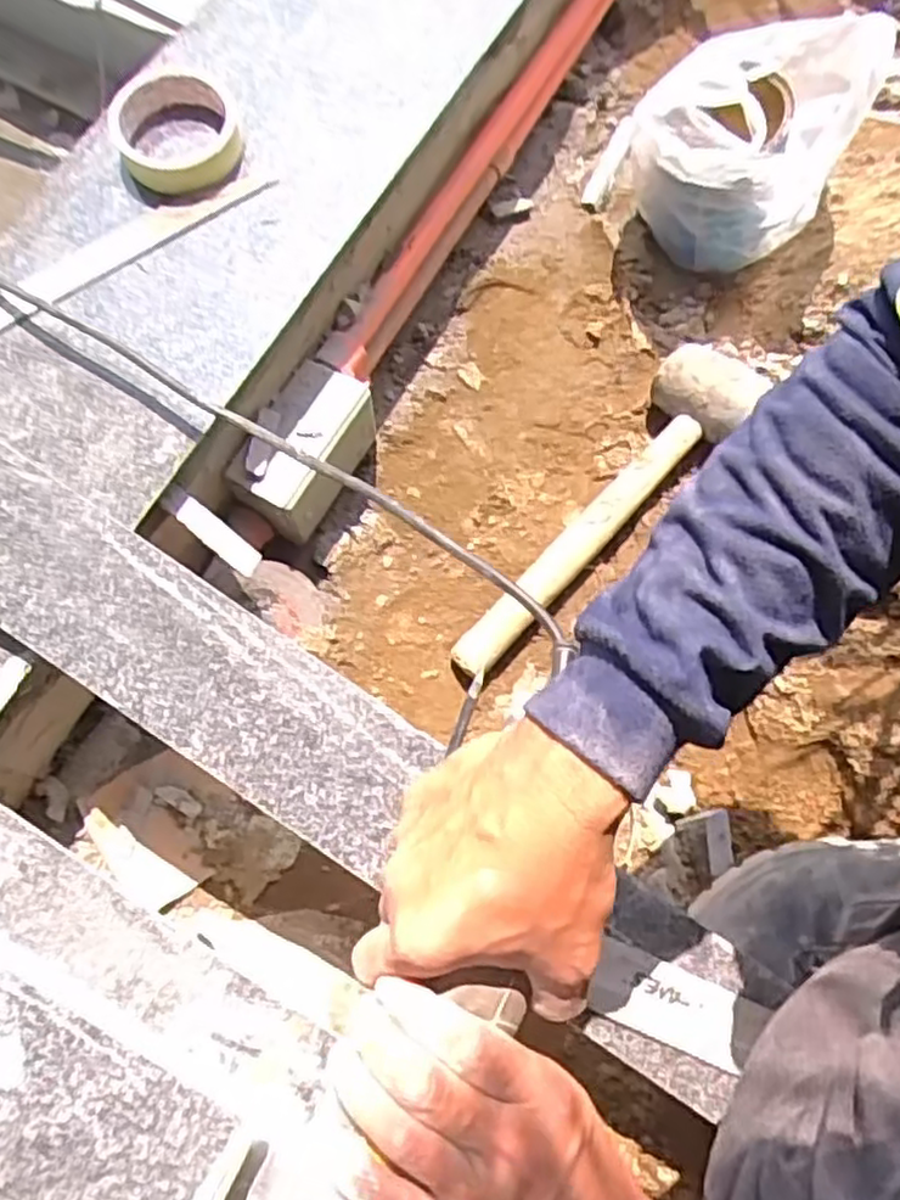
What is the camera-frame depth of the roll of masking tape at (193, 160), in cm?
59.2
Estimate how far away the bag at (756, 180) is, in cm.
68.2
